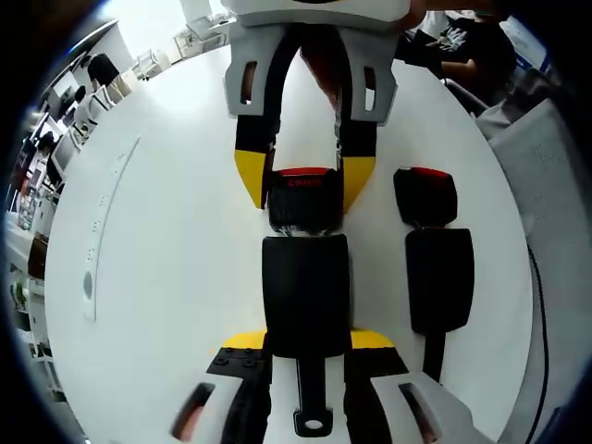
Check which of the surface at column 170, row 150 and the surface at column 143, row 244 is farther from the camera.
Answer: The surface at column 170, row 150
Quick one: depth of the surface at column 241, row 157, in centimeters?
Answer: About 11.3 centimeters
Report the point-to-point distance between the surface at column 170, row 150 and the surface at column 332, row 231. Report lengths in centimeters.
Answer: About 22.3 centimeters
